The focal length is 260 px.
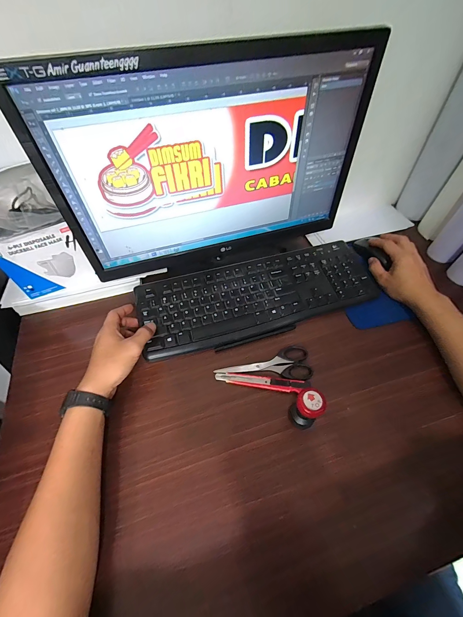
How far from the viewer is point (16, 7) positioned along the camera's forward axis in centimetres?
28.6

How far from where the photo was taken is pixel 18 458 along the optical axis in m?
0.348

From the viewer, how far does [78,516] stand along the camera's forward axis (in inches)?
10.80

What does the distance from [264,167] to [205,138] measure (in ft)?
0.321

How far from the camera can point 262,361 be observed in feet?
1.420

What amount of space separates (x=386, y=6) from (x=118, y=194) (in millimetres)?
675

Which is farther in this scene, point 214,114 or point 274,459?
point 274,459

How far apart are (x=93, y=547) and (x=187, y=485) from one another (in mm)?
110

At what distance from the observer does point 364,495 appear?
33.3 cm

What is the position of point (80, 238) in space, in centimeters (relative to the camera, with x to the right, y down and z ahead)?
(-21.6, -10.0, 37.6)

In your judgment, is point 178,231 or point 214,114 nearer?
point 214,114

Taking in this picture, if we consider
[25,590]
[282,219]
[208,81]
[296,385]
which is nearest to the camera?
[25,590]

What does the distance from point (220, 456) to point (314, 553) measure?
15.0 cm

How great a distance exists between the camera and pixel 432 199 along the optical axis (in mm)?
588

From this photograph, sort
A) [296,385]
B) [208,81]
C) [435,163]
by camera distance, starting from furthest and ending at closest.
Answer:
[435,163] → [296,385] → [208,81]

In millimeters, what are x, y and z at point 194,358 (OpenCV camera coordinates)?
(-61, 82, 433)

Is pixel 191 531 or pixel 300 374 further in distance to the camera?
pixel 300 374

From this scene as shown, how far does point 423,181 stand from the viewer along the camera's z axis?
23.28 inches

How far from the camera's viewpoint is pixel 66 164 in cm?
30.8

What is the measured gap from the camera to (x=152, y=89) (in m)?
0.282

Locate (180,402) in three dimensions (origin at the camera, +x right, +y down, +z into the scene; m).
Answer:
(-0.078, 0.142, 0.399)

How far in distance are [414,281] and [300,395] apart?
322 mm

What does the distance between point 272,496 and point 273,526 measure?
3.0cm
